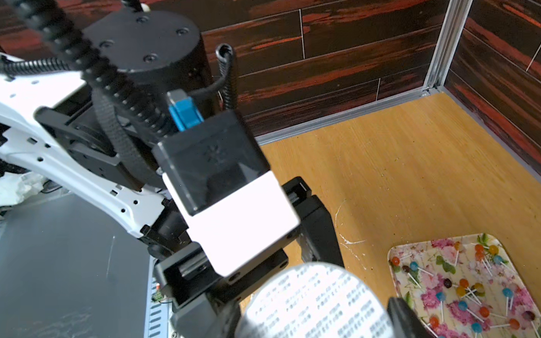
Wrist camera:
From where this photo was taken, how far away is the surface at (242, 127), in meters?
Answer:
I'd estimate 0.098 meters.
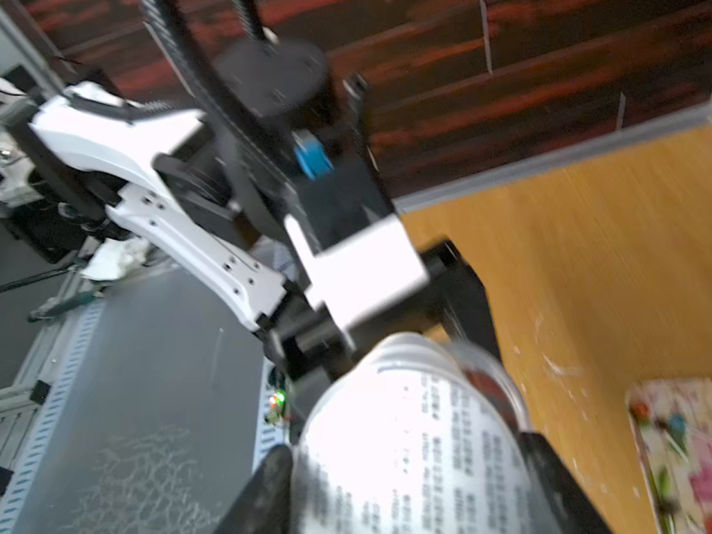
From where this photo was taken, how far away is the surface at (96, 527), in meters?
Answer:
I'd estimate 0.612 meters.
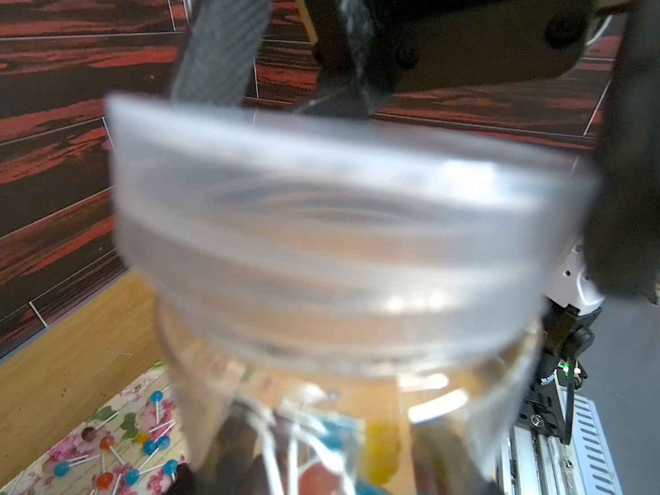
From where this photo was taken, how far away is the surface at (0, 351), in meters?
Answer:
I'd estimate 0.453 meters.
